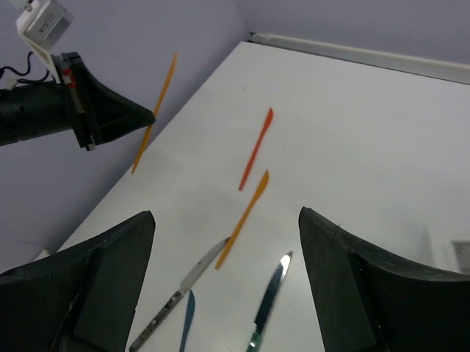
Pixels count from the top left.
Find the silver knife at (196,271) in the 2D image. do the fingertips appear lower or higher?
Higher
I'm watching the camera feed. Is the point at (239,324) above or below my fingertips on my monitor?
Below
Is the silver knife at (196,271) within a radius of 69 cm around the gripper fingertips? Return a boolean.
True
